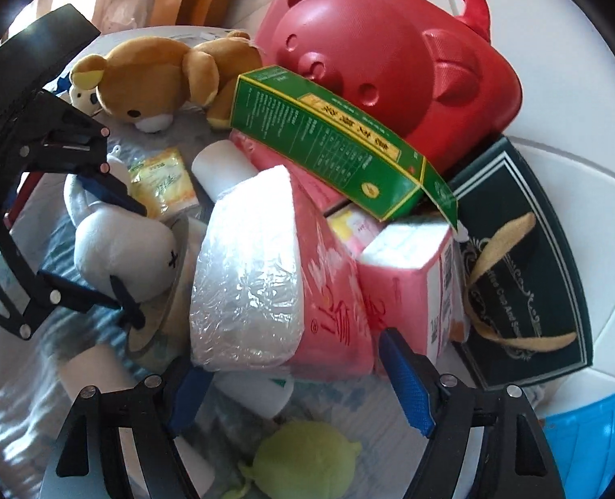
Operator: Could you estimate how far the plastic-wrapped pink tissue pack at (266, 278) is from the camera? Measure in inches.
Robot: Depth: 3.1 inches.
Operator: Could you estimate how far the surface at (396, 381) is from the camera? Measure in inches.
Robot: Depth: 3.4 inches.
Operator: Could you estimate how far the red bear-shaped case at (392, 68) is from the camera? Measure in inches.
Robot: Depth: 6.0 inches.
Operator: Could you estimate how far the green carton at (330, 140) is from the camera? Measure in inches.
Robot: Depth: 6.4 inches.
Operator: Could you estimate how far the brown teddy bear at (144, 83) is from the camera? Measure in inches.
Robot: Depth: 5.6 inches.
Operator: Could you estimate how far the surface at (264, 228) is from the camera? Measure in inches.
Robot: Depth: 3.6 inches.
